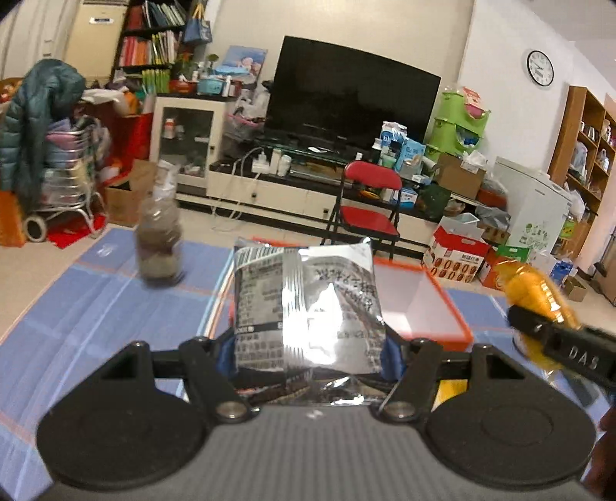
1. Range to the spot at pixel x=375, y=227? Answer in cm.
~129.1 centimetres
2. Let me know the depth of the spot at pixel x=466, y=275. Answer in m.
~1.606 metres
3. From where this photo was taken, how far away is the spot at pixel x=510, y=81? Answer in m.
~1.640 metres
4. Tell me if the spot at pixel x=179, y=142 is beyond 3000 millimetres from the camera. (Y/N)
N
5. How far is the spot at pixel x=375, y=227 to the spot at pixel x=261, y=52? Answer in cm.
~157.5 centimetres
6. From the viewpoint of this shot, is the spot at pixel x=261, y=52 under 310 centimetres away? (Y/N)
Y
